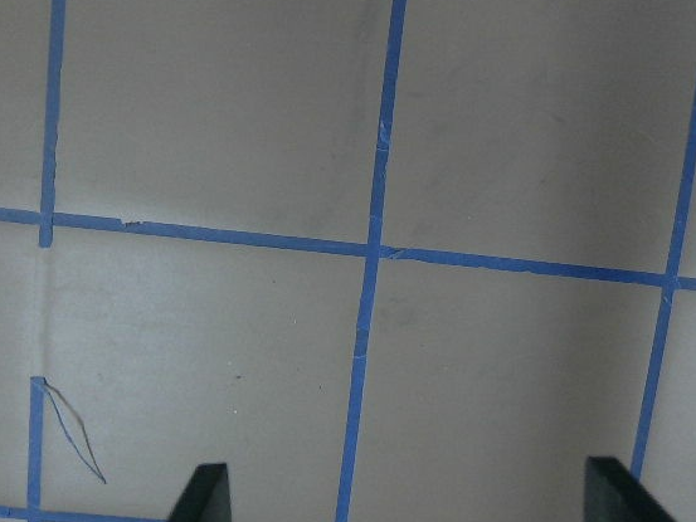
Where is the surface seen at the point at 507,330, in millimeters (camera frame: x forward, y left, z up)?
(462, -127, -55)

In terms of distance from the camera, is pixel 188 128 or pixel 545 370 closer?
pixel 188 128

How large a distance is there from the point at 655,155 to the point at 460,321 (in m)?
0.20

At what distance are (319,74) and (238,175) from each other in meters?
0.10

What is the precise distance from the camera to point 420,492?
478 mm

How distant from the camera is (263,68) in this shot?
0.43 m

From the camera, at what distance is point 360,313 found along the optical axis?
0.46m

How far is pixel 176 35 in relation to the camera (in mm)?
428

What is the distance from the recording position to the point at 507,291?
0.46m

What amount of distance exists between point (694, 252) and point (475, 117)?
20.6 cm

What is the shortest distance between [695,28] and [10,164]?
52.3 cm

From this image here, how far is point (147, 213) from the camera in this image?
1.458 feet

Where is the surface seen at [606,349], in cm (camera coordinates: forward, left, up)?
(46.6, -20.7, -7.1)

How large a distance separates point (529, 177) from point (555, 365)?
0.15 meters

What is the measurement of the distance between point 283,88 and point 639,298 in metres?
0.32

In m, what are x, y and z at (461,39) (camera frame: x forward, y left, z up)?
(0.433, -0.084, 0.164)

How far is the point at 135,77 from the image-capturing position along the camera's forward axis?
1.416 feet

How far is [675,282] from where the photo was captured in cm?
46.0

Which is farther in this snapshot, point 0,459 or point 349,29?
point 0,459

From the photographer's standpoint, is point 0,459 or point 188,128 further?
point 0,459

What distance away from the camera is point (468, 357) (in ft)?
1.52
